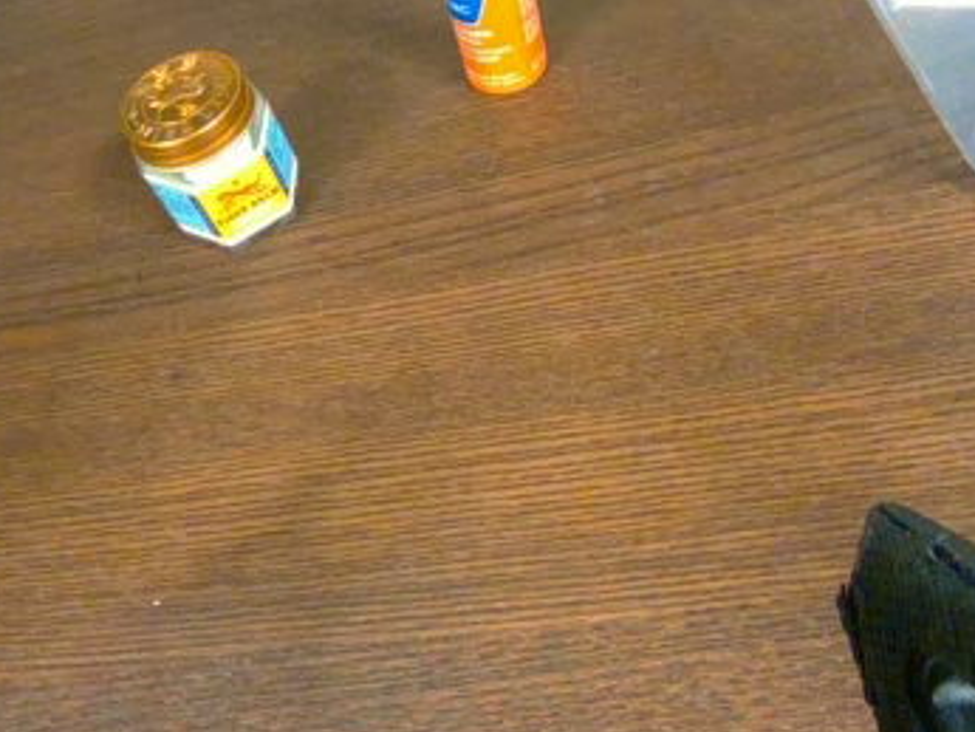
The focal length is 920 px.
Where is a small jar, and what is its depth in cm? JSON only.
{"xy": [202, 131], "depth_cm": 26.1}
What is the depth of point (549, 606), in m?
0.203
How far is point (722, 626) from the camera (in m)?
0.191
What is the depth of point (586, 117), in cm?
29.1
